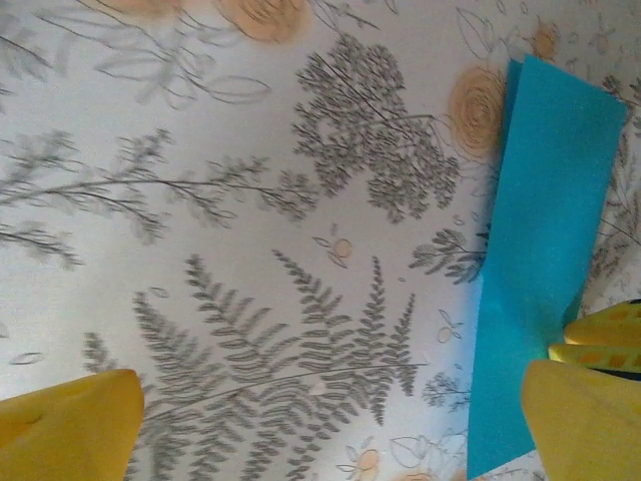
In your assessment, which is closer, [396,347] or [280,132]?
[280,132]

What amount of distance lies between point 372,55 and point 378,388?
13.8 centimetres

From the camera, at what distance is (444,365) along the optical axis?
0.190 metres

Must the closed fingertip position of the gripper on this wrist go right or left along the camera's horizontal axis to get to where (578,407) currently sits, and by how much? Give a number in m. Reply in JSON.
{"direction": "right", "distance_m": 0.047}

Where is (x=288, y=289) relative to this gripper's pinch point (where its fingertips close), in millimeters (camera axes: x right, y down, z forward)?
(-15, -16, 52)

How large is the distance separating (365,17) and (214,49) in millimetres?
59

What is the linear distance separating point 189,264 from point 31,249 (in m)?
0.043

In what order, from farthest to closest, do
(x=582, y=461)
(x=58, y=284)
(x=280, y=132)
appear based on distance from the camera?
1. (x=280, y=132)
2. (x=58, y=284)
3. (x=582, y=461)

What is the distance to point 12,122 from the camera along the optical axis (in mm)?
102

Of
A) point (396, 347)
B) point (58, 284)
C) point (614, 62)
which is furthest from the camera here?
point (614, 62)

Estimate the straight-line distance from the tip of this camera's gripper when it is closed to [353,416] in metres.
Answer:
0.087

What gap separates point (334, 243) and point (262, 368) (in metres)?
0.054

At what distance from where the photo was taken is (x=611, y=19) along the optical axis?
0.210m

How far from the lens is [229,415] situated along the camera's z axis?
143 millimetres

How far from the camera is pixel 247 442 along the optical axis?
0.484 ft

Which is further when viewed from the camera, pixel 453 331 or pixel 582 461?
pixel 453 331

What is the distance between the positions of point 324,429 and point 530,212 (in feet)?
0.471

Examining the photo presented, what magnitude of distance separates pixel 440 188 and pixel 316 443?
0.397 feet

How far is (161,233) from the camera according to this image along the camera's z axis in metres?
0.123

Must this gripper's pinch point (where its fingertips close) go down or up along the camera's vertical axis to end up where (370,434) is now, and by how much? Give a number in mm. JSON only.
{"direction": "down", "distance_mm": 53}

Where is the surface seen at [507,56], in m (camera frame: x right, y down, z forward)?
(0.085, -0.085, 0.179)

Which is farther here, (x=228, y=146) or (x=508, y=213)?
(x=508, y=213)

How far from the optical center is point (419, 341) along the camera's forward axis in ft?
0.590

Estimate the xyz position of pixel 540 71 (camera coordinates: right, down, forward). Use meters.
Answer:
(0.103, -0.081, 0.184)

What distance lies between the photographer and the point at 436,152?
168 mm

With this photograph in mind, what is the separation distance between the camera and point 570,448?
0.252 ft

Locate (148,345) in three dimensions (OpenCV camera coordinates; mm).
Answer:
(-57, 34, 126)
